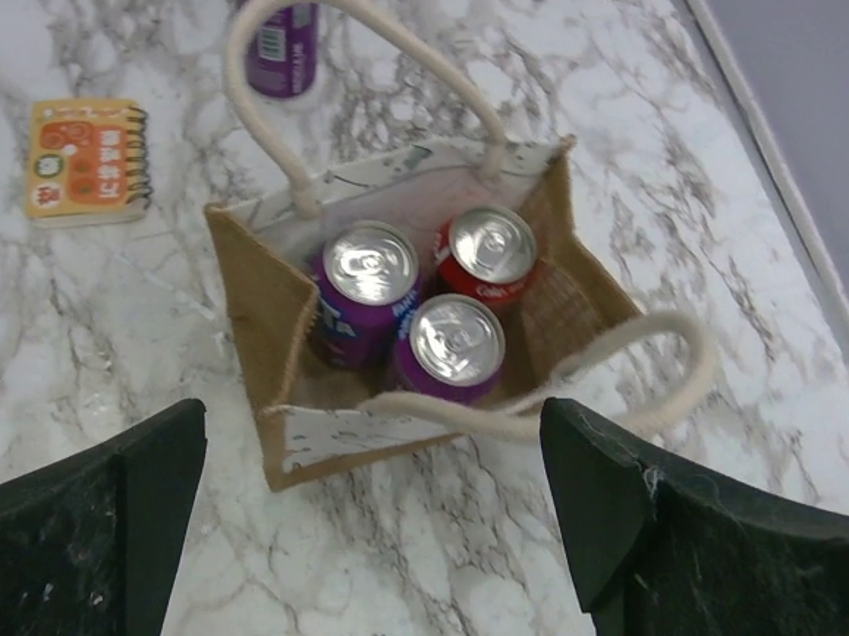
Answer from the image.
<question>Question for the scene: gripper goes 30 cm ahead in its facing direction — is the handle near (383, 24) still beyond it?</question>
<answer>No.</answer>
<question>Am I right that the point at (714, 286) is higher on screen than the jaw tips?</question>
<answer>Yes.</answer>
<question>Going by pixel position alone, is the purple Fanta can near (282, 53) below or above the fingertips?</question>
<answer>Above.</answer>
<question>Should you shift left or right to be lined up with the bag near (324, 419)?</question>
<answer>Left.</answer>
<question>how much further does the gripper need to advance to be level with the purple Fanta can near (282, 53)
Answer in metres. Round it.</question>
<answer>Approximately 0.37 m.</answer>
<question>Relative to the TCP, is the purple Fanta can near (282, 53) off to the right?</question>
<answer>No.</answer>
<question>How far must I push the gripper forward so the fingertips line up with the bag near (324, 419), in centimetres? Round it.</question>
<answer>Approximately 6 cm.</answer>
